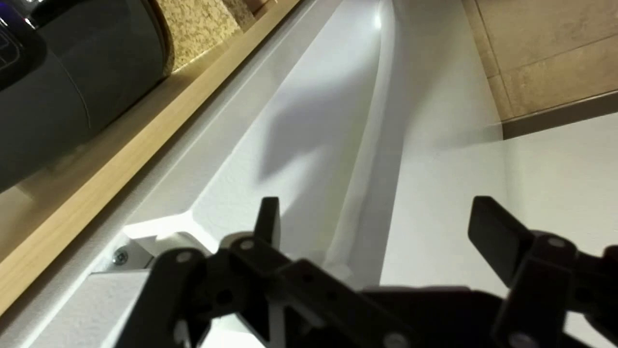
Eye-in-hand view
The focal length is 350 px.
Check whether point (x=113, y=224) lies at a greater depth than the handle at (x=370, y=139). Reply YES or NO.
YES
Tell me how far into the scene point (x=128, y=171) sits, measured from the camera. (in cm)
24.1 centimetres
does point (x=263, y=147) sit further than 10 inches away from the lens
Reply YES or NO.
NO
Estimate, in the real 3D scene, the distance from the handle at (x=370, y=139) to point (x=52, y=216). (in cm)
18.4 centimetres
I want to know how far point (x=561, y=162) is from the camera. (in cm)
98.2 centimetres
